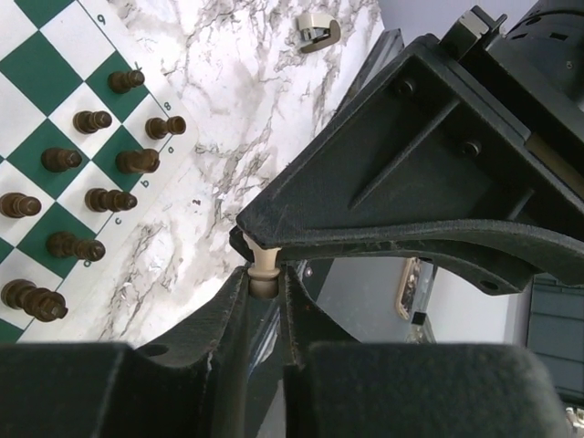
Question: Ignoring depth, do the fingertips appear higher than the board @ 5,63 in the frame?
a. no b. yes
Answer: a

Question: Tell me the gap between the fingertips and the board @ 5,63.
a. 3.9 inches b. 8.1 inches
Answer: b

